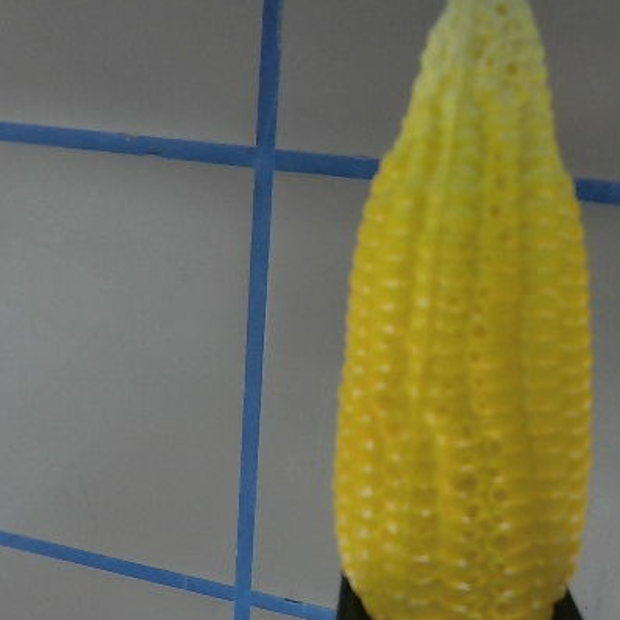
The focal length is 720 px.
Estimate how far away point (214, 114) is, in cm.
34.6
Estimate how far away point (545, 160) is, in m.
0.115
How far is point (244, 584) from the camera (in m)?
0.402
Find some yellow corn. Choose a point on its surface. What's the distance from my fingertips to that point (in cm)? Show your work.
Where the fingertips would meet: pixel (447, 607), depth ≈ 16.0 cm
Yellow corn: pixel (461, 453), depth ≈ 11.2 cm
Ahead = object depth − fingertip depth = 11.2 − 16.0 = -4.8 cm
Right of the fingertips ≈ -0.1 cm
Down from the fingertips ≈ -4.1 cm
Total distance = √(ahead² + right² + down²) = √((-4.8)² + (-0.1)² + (-4.1)²) = 6.3 cm
